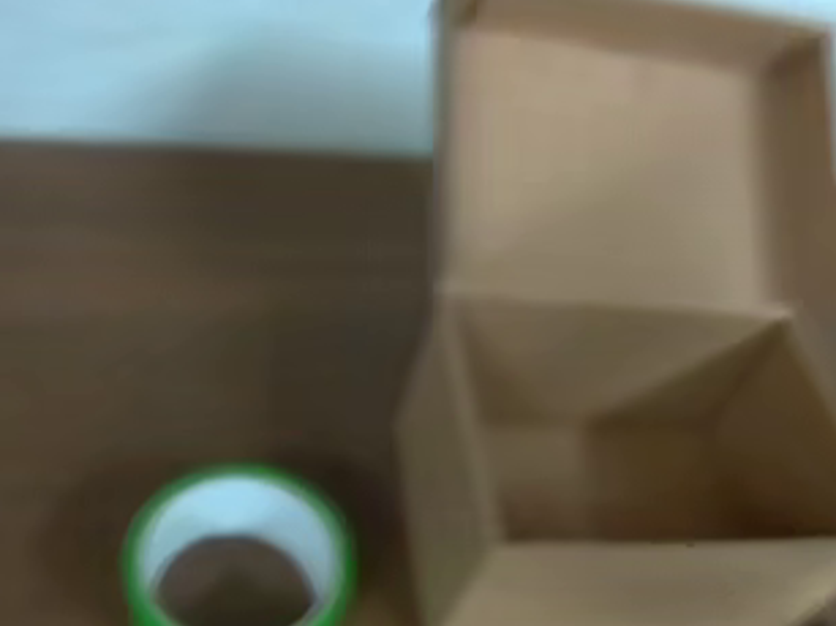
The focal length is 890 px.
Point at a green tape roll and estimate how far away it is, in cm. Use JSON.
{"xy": [235, 499], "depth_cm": 39.3}
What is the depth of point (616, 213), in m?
0.432
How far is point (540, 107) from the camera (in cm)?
42.4
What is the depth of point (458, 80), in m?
0.413
